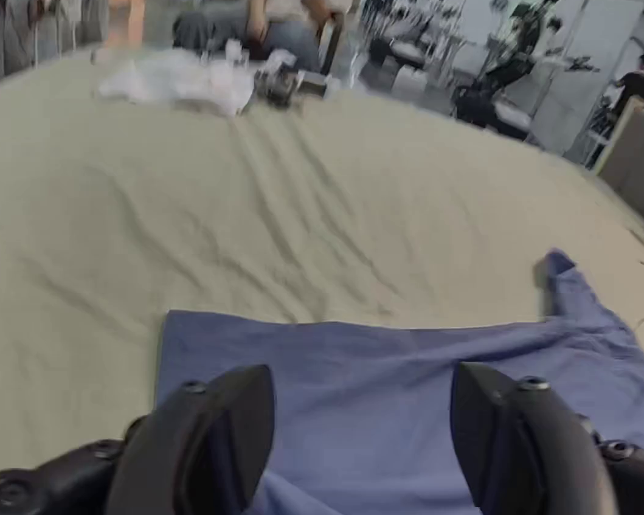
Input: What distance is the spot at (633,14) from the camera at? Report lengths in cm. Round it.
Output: 146 cm
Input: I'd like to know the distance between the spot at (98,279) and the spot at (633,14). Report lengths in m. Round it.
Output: 3.50 m
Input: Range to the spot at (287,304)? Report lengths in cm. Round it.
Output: 34 cm
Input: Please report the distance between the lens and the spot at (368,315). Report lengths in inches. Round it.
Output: 14 in
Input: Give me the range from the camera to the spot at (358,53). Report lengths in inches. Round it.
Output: 153 in
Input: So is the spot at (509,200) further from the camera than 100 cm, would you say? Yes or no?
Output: No
